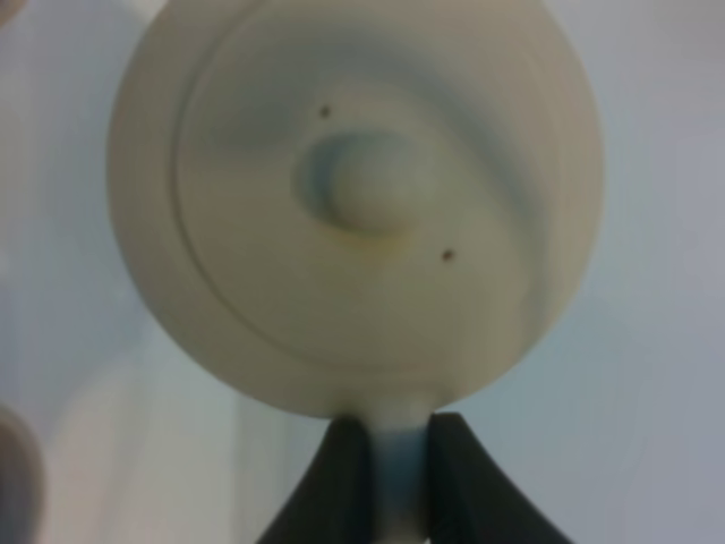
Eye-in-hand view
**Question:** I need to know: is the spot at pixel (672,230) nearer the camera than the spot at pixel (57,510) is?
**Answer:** nope

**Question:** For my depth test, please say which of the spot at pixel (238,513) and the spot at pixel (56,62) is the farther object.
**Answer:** I think the spot at pixel (238,513).

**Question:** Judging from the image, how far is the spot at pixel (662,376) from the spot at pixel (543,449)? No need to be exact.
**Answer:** I'd say 3 inches.

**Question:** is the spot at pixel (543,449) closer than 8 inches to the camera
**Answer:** nope

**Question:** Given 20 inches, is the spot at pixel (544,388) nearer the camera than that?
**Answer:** yep

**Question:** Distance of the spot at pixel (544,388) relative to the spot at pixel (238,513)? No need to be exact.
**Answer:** Close to 6 inches.

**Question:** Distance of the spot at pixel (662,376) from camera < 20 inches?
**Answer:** yep

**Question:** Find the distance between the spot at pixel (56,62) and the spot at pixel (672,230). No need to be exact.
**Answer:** My estimate is 10 inches.

